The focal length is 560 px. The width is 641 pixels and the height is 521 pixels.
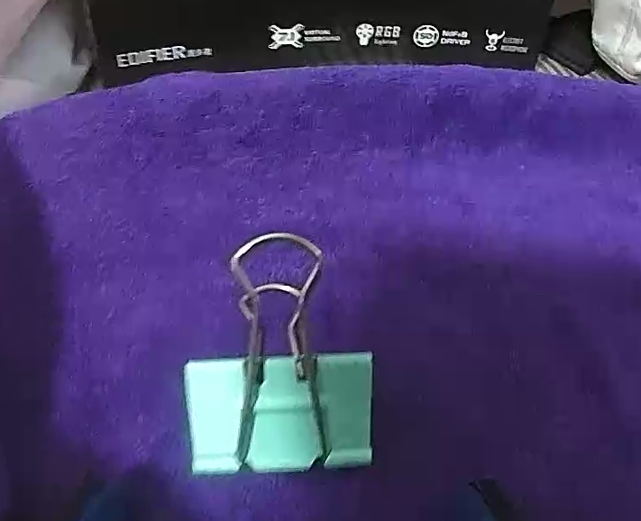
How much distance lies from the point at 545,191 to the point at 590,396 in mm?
80

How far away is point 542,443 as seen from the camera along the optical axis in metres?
0.130

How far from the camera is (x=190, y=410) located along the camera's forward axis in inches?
4.54

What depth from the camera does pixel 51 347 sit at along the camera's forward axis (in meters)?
0.135

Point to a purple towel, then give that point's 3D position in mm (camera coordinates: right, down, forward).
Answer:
(475, 213), at (52, -17, 180)

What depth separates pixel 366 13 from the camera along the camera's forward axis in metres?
0.222

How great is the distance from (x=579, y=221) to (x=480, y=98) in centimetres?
5.5

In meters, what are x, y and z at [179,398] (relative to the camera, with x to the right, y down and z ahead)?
(-0.035, 0.034, 0.132)

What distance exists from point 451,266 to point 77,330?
0.110m

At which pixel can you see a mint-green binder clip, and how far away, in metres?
[279,415], 0.117 metres

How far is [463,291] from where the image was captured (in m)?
0.159

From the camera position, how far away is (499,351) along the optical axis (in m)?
0.147

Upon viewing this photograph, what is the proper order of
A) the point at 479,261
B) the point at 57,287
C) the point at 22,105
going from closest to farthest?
1. the point at 57,287
2. the point at 479,261
3. the point at 22,105

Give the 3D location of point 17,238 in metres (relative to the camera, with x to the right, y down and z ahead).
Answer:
(-0.085, -0.009, 0.140)

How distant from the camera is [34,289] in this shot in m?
0.139

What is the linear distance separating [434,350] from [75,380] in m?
0.096

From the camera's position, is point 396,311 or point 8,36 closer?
point 396,311

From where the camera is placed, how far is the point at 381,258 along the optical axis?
0.165 m
